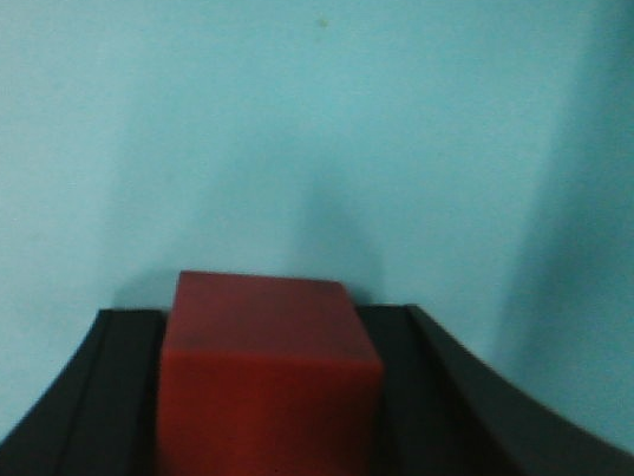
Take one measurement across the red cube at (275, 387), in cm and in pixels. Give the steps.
Actual size: about 3.5 cm
Endpoints: (159, 380), (378, 395)
Apparent size = sqrt((378 - 159)^2 + (395 - 380)^2) = 220 px
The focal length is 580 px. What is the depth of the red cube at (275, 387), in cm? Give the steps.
Depth = focal length * actual size / apparent size = 580 * 3.5 / 220 = 9.2 cm
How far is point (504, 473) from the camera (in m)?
0.07
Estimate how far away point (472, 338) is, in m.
0.14
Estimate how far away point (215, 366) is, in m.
0.09
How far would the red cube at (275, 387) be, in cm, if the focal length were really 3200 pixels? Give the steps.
Depth = focal length * actual size / apparent size = 3200 * 3.5 / 220 = 50.9 cm
